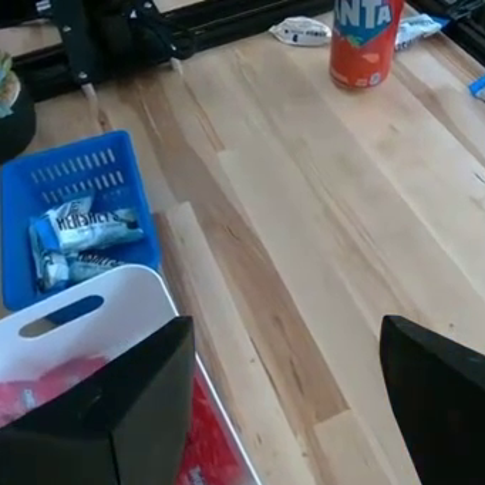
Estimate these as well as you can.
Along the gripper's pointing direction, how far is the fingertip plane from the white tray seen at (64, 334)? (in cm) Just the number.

18.3

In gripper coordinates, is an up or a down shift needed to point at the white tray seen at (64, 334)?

down

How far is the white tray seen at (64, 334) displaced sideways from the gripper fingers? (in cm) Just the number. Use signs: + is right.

-14.0

